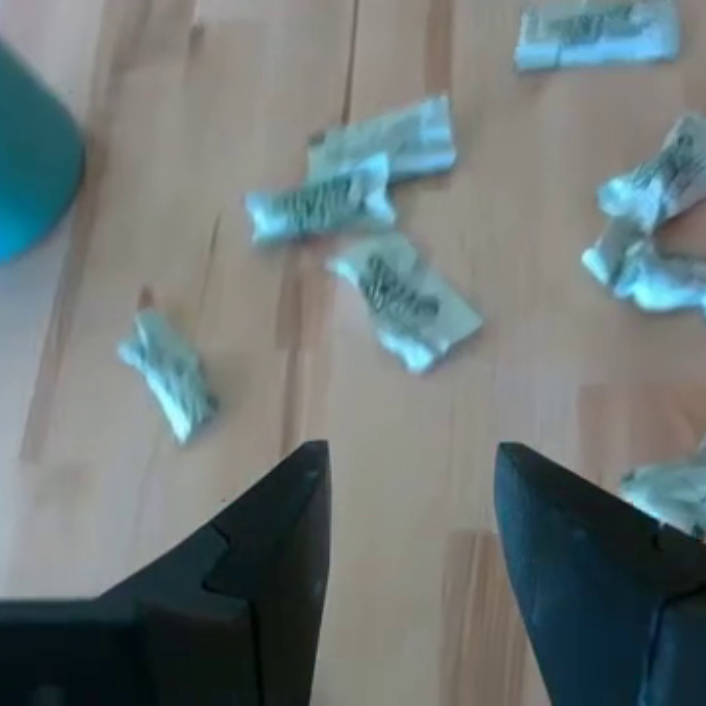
Looking at the packet @ (426, 320), how wide is it (centimetres)? Just the number.
3
Where along the depth axis is the packet @ (426, 320), counting from the camera (centimetres)? Just the number.
23
